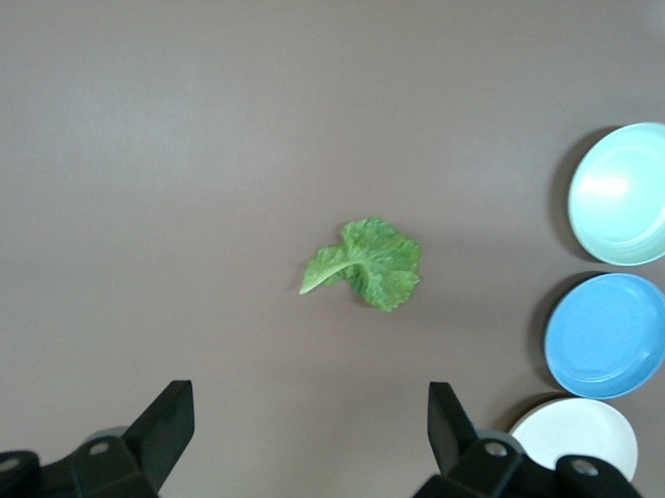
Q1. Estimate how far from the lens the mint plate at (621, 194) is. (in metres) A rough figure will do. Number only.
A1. 0.58

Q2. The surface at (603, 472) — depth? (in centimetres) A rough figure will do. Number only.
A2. 9

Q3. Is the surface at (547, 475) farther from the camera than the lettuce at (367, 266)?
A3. Nope.

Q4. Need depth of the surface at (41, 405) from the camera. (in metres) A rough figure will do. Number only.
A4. 0.56

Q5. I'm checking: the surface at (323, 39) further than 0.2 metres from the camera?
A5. Yep.

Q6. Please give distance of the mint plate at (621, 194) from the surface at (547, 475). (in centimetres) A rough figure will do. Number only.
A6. 61

